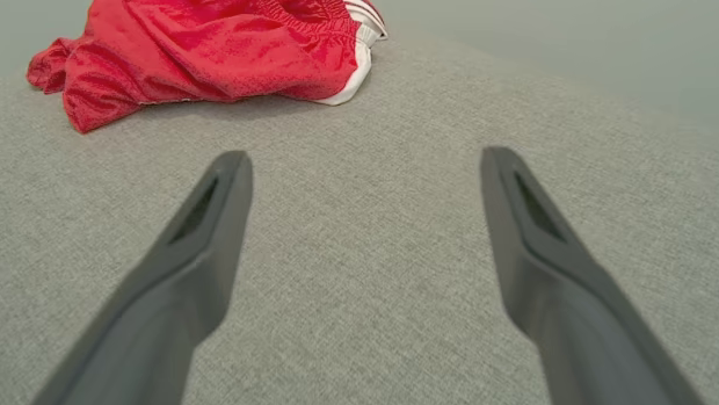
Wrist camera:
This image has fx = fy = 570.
**How far back from pixel (380,369) is pixel (262,254) along the optical axis?**
That's about 45 millimeters.

